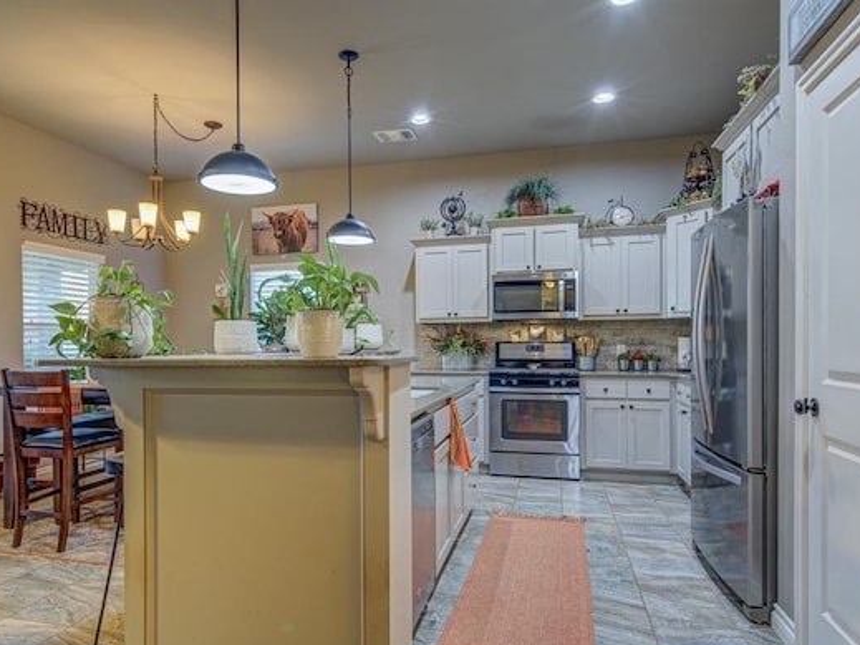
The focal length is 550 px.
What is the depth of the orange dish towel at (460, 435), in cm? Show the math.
Edge pixels: (449, 399), (468, 472)
True span ≈ 40.0 cm
Apparent span = √((468 − 449)² + (472 − 399)²) = 75 px
Distance from the camera = focal length × true span ÷ apparent span = 550 × 40.0 ÷ 75 = 293.3 cm
